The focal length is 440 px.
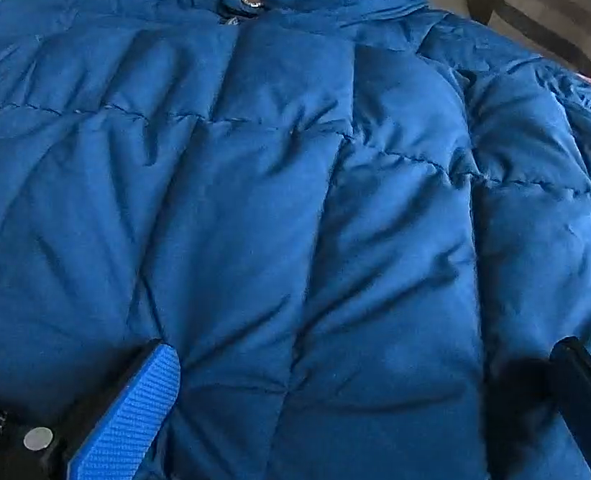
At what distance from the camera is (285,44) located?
0.189 meters

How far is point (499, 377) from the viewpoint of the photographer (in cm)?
10.4

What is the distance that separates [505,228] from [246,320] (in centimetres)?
8.5

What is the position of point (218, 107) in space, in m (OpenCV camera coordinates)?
(-0.029, -0.048, 0.158)

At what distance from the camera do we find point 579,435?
3.28 inches

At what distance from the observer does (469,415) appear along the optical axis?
9.9 centimetres

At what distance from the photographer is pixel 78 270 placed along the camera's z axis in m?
0.116

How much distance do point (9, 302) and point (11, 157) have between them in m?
0.055

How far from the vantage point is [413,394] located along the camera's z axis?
10.2cm

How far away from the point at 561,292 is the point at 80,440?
13.2 centimetres

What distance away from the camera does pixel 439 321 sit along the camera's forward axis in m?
0.113

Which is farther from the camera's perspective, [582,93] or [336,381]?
[582,93]

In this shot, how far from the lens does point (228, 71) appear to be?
17.3cm

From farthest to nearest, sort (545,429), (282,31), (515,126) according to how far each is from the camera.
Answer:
(282,31) → (515,126) → (545,429)

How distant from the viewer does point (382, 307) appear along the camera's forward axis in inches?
4.50

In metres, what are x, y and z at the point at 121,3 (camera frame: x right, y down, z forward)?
(-0.110, -0.138, 0.228)

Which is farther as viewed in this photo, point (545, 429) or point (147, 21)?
point (147, 21)

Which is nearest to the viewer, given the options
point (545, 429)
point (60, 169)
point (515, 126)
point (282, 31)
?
point (545, 429)

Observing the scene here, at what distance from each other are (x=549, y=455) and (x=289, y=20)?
22.3 cm

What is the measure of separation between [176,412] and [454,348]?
0.072m

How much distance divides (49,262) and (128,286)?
2.6cm

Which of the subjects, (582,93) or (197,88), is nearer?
(197,88)

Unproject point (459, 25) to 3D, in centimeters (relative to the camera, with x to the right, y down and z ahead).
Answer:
(9.8, -13.5, 24.2)
